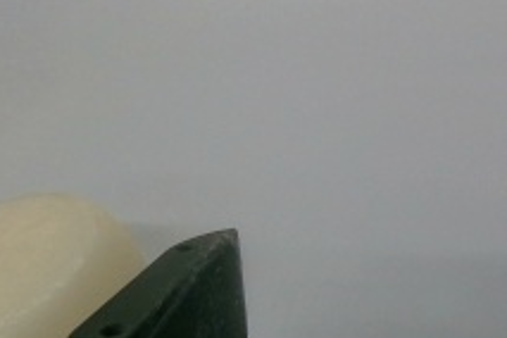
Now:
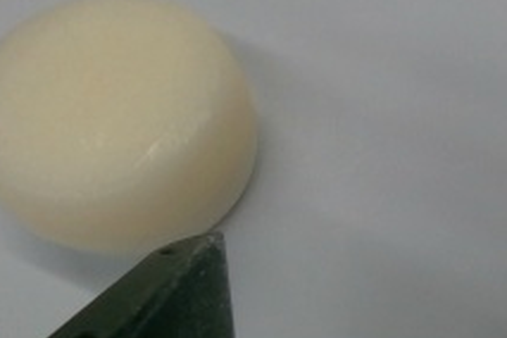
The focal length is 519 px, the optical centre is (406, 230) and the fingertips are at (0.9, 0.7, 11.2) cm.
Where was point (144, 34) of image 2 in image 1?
[30, 217]
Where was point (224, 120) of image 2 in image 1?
[101, 261]
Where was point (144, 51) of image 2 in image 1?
[28, 229]
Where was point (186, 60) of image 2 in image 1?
[67, 226]
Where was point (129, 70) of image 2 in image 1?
[13, 246]
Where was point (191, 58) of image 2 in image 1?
[71, 223]
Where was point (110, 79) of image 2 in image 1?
out of view
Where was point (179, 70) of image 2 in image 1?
[59, 234]
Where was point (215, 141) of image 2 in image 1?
[93, 284]
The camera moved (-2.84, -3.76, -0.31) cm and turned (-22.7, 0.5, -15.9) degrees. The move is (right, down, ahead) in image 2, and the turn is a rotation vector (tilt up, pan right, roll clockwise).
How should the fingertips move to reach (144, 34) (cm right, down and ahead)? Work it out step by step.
In image 1: (30, 217)
Lens distortion: small
Corrected for the turn = (30, 217) rotated by (22.7, -0.5, 15.9) degrees = (21, -126)
Shift in y = -126 − 34 = -160 px
Pixels from centre = -126 − 230 = -356 px
Depth = (focal length × move down − pixels from centre × move ahead) ÷ shift = (519 × (-3.76) − (-356) × (-0.31)) ÷ (-160) = (-1951.44 − 110.36) ÷ (-160) = -2061.8 ÷ (-160) = 12.9 cm
Right of the camera = (x − centre x) × depth ÷ focal length = (144 − 406) × 12.9 ÷ 519 = -6.5 cm
Down from the camera = (y − centre y) × depth ÷ focal length = (34 − 230) × 12.9 ÷ 519 = -4.9 cm
From the fingertips = (right, down, depth) − fingertips = (-6.5, -4.9, 12.9) − (0.9, 0.7, 11.2) = (-7.4, -5.6, 1.7) cm
Would closing now pinch that exact spot? no
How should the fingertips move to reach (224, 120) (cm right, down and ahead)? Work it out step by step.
In image 1: (101, 261)
Lens distortion: small
Corrected for the turn = (101, 261) rotated by (22.7, -0.5, 15.9) degrees = (100, -47)
Shift in y = -47 − 120 = -167 px
Pixels from centre = -47 − 230 = -277 px
Depth = (focal length × move down − pixels from centre × move ahead) ÷ shift = (519 × (-3.76) − (-277) × (-0.31)) ÷ (-167) = (-1951.44 − 85.87) ÷ (-167) = -2037.31 ÷ (-167) = 12.2 cm
Right of the camera = (x − centre x) × depth ÷ focal length = (224 − 406) × 12.2 ÷ 519 = -4.3 cm
Down from the camera = (y − centre y) × depth ÷ focal length = (120 − 230) × 12.2 ÷ 519 = -2.6 cm
From the fingertips = (right, down, depth) − fingertips = (-4.3, -2.6, 12.2) − (0.9, 0.7, 11.2) = (-5.2, -3.3, 1.0) cm
Would closing now pinch that exact spot? no
